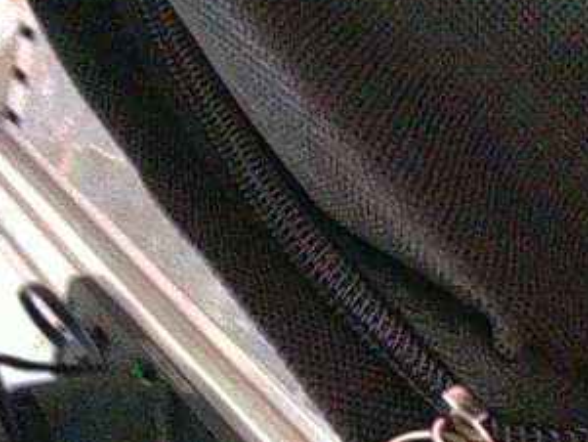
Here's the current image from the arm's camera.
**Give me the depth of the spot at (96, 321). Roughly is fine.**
43 centimeters

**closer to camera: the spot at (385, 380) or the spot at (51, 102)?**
the spot at (385, 380)

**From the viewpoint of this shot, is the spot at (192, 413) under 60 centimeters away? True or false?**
true

